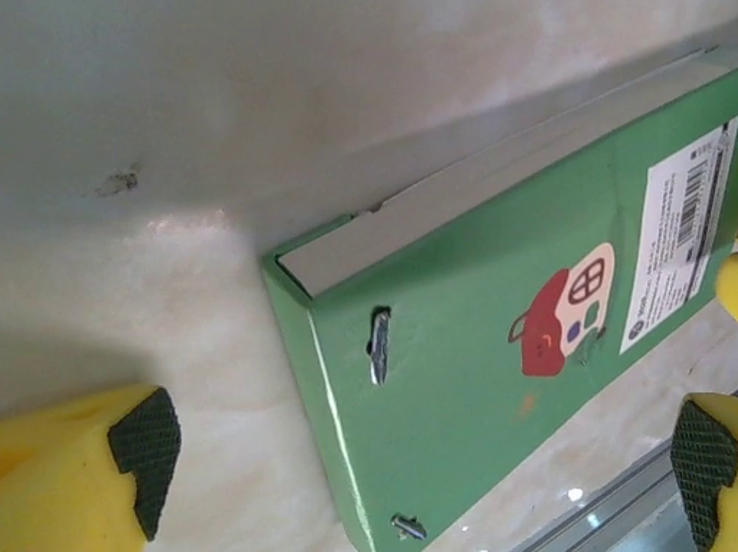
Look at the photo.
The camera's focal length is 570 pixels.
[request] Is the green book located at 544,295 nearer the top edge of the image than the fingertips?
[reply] Yes.
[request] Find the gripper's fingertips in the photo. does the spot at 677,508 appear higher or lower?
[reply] In the photo, the spot at 677,508 appears lower than the gripper's fingertips.
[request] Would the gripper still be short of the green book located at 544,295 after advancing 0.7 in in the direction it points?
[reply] yes
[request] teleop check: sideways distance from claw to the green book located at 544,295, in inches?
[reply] 1.0 in to the right, more or less.
